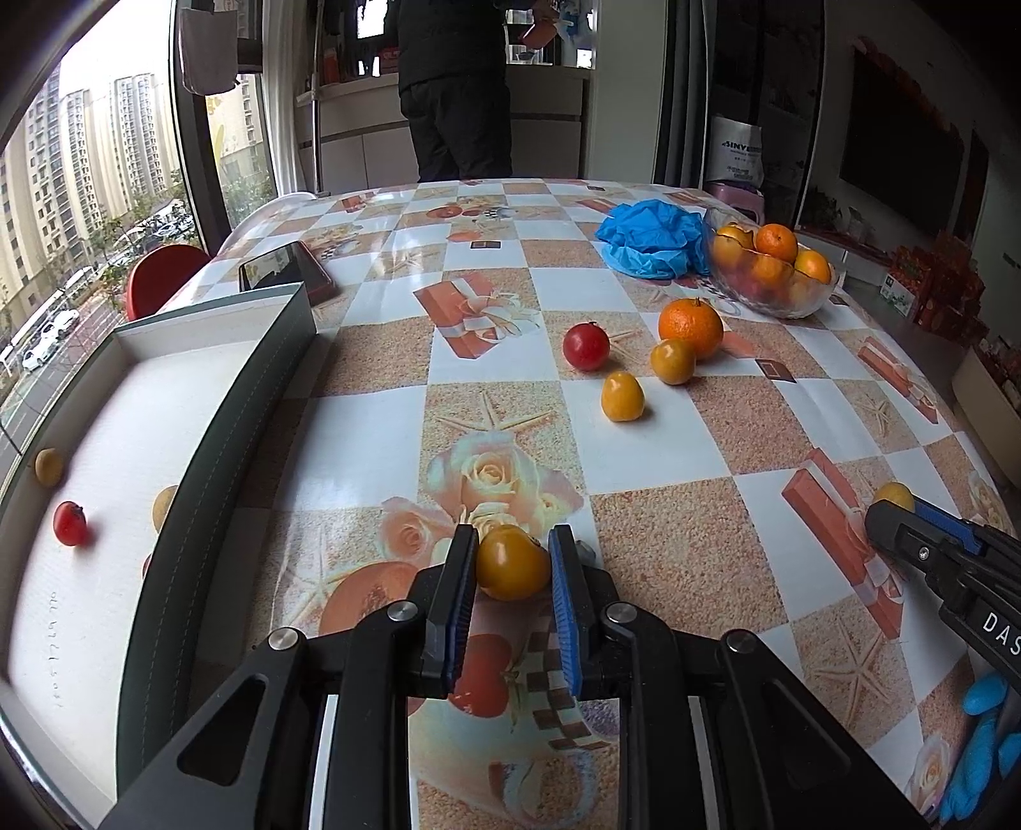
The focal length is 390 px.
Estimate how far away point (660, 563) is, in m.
0.124
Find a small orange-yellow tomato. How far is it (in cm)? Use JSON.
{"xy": [511, 562], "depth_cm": 10.7}
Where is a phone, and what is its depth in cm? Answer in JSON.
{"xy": [284, 269], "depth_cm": 28.1}
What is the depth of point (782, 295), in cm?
22.2
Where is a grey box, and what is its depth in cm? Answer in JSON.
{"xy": [243, 409], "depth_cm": 14.1}
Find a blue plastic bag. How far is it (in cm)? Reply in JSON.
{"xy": [651, 238], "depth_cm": 26.8}
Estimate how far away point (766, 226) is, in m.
0.245
